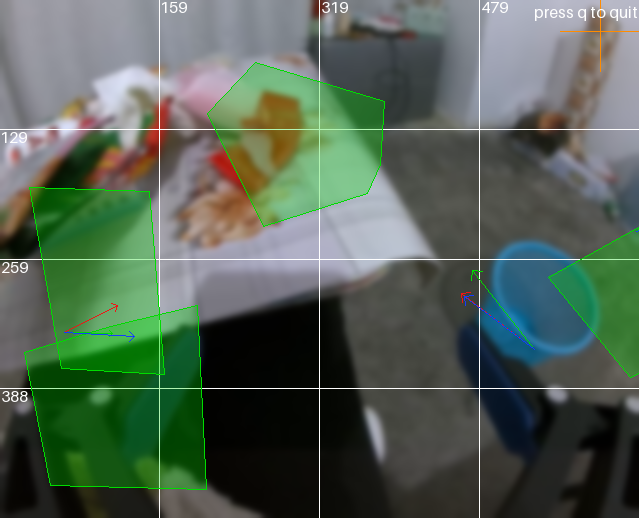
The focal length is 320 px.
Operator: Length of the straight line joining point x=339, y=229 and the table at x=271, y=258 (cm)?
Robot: 5.2
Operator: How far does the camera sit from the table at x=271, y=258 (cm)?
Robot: 20.7
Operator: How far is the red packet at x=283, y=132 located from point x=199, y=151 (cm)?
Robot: 9.9
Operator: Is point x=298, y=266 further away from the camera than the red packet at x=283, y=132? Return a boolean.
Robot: false
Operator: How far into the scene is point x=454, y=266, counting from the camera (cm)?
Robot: 79.9
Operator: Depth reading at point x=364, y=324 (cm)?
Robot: 70.8
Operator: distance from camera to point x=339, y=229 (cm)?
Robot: 22.3
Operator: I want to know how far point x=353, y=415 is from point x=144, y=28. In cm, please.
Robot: 125.8
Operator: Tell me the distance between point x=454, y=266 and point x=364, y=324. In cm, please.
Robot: 30.2
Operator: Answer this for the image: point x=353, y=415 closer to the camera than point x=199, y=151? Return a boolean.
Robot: true
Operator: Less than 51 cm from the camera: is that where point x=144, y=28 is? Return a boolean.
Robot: false
